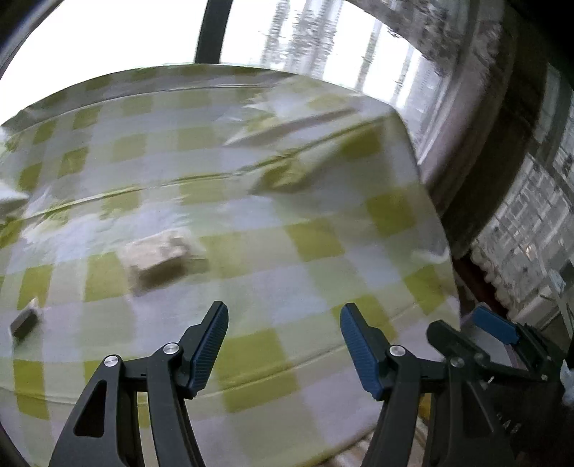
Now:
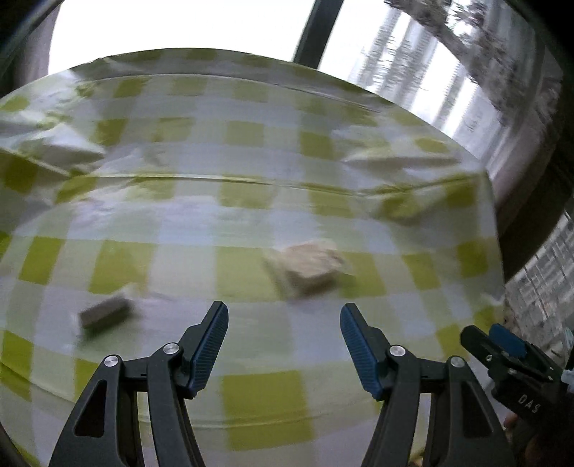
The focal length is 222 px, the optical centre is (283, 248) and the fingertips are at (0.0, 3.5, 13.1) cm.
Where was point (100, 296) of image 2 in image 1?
[20, 311]
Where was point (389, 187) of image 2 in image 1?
[271, 157]
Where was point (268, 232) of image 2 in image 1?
[131, 234]
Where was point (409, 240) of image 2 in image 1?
[297, 207]
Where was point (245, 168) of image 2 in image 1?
[125, 179]
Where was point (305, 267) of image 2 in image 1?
[145, 259]
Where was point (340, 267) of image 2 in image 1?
[184, 253]
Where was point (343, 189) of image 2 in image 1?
[220, 173]
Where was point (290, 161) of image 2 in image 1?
[167, 161]
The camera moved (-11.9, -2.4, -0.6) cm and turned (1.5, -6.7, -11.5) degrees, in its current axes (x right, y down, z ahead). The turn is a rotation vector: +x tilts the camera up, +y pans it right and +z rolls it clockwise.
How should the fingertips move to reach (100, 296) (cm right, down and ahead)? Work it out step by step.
Match in image 1: (20, 311)
Lens distortion: too large to triangulate
Estimated depth: about 12.8 cm
Right of the camera: about -14.5 cm
Down from the camera: about 3.7 cm
Offset = (right, down, depth) - fingertips = (-14.5, 3.7, 12.8) - (0.0, 3.5, 13.1) = (-14.5, 0.2, -0.3) cm
Is that point where the fingertips would close? no
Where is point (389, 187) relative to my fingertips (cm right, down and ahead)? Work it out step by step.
Match in image 1: (271, 157)
Lens distortion: too large to triangulate
Estimated depth: about 30.1 cm
Right of the camera: about 16.2 cm
Down from the camera: about -9.3 cm
Offset = (right, down, depth) - fingertips = (16.2, -9.3, 30.1) - (0.0, 3.5, 13.1) = (16.2, -12.8, 17.0) cm
Is that point where the fingertips would close? no
